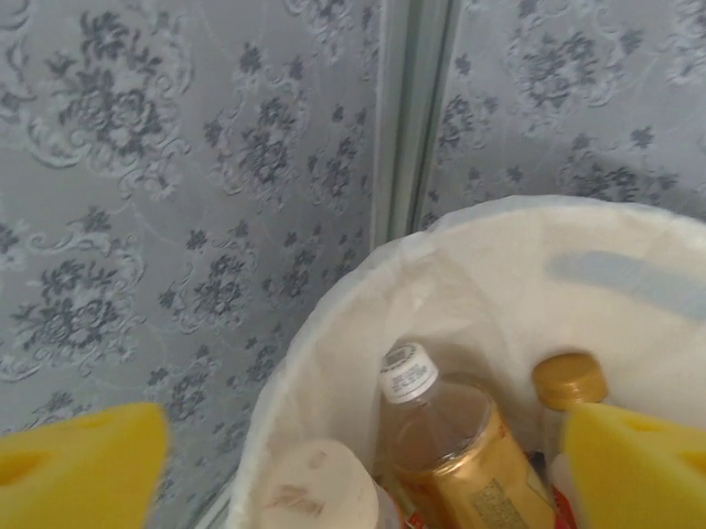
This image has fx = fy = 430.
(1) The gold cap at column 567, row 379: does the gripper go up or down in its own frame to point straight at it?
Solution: down
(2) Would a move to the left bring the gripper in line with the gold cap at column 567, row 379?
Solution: no
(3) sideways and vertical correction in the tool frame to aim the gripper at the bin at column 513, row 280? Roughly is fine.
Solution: right by 7 cm and down by 3 cm
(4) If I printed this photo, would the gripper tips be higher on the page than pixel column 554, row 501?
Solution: yes
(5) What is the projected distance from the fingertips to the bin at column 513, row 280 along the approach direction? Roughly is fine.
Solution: about 12 cm
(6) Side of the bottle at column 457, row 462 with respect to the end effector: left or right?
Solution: right
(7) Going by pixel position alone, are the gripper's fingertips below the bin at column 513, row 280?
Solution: yes
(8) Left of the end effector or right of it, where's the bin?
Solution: right
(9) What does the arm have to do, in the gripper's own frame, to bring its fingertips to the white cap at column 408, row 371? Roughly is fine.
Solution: right by 2 cm, down by 7 cm and forward by 11 cm
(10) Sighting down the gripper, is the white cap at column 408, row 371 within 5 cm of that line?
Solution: no
